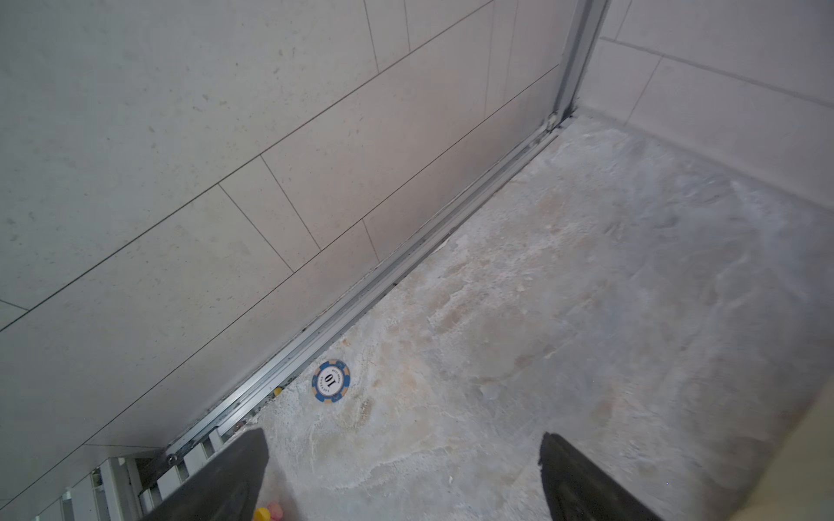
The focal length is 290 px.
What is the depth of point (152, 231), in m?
0.196
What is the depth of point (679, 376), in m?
0.252
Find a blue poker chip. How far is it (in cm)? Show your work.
Pixel: (331, 380)
Edge pixels: (312, 382), (350, 382)
Span in the image = 350 - 312 = 38 px
True span ≈ 3.9 cm
Distance = focal length * true span / span in the image = 290 * 3.9 / 38 = 29.8 cm
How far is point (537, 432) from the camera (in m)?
0.249
